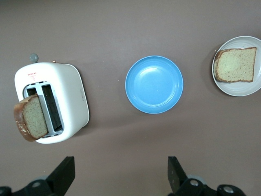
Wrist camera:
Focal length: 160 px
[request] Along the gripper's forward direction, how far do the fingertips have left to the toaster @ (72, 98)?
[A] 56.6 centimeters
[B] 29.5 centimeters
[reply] B
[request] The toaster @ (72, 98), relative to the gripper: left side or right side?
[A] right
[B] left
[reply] B
